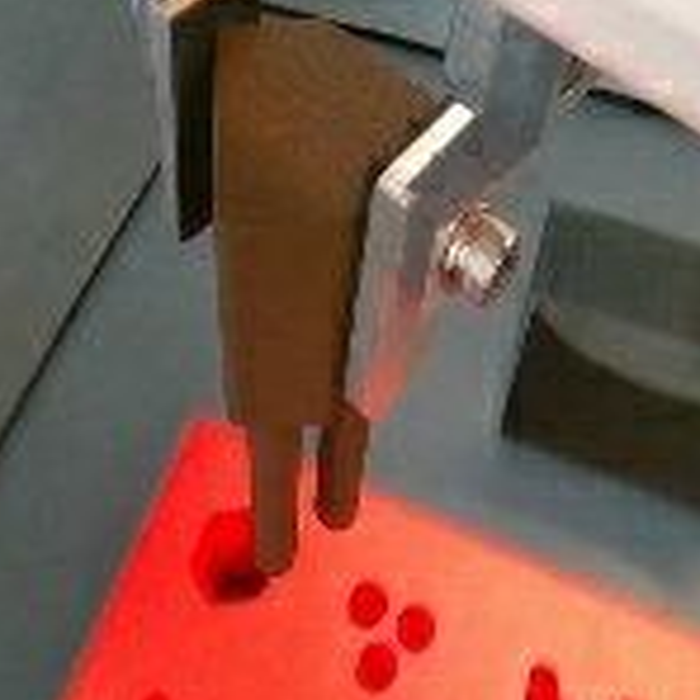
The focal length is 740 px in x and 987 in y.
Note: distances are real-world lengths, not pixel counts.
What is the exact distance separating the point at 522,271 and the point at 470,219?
361 mm

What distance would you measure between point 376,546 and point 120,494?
0.14 metres

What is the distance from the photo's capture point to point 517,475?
1.279 ft

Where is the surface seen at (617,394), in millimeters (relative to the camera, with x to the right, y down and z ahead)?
(121, 16, 360)

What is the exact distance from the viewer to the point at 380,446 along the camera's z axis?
395 millimetres

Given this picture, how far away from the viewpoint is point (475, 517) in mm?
376

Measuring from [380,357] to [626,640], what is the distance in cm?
21.8

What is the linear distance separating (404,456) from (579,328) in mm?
120

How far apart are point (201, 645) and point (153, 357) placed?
16.9cm

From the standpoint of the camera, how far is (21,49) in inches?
16.70

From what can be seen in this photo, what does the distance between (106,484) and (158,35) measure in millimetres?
279

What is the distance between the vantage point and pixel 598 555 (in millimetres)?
369

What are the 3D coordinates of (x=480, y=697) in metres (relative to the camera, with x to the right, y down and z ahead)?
(0.048, 0.098, 0.280)

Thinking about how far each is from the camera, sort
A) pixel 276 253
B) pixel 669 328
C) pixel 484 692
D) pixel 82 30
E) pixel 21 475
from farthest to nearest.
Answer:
pixel 82 30 → pixel 669 328 → pixel 21 475 → pixel 484 692 → pixel 276 253

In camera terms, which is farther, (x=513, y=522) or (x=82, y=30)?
(x=82, y=30)

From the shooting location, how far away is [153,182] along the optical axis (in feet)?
1.63

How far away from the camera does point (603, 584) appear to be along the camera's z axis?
14.24 inches

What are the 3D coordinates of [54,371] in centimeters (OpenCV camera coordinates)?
(-17.0, 0.9, 40.9)

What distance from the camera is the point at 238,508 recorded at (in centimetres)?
31.4

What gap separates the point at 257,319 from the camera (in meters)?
0.12

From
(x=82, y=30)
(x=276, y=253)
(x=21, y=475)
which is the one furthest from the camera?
(x=82, y=30)

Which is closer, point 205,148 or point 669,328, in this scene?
point 205,148

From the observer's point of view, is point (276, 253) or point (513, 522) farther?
point (513, 522)
